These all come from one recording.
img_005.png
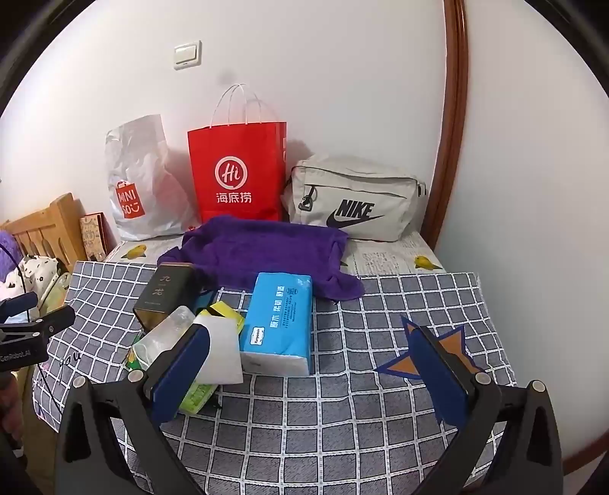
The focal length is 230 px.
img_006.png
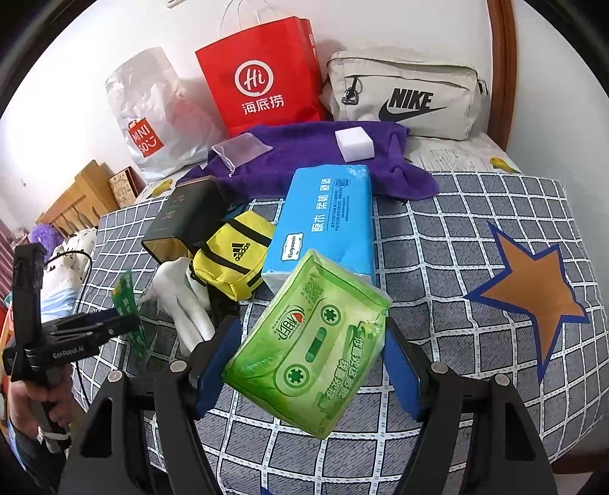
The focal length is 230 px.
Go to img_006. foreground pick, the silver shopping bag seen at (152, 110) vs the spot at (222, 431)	the spot at (222, 431)
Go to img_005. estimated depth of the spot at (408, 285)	43.3 cm
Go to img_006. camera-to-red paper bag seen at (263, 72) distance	35.1 cm
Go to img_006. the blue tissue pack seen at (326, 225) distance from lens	19.6 cm
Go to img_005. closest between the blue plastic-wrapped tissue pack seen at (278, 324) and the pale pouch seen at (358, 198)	the blue plastic-wrapped tissue pack
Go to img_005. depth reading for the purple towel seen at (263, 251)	52.2 cm
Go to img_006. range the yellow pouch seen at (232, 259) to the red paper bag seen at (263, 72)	39.0 cm
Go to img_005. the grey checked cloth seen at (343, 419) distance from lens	23.0 cm
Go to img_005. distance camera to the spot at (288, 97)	53.9 cm
